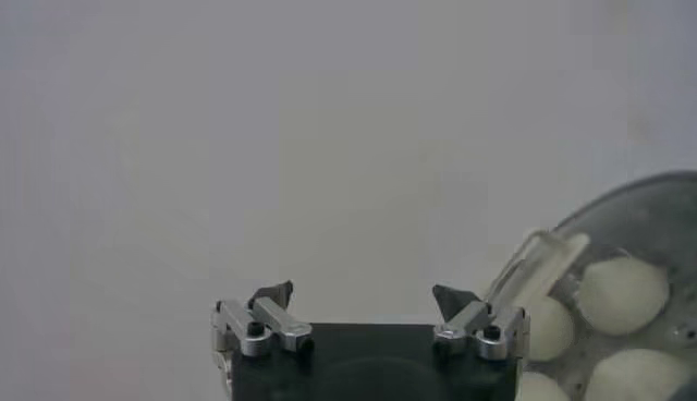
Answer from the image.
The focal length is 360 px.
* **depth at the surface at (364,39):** 600 mm.
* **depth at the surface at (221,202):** 601 mm.
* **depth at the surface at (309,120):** 599 mm.
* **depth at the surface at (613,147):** 602 mm.
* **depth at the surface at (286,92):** 600 mm.
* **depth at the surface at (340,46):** 600 mm.
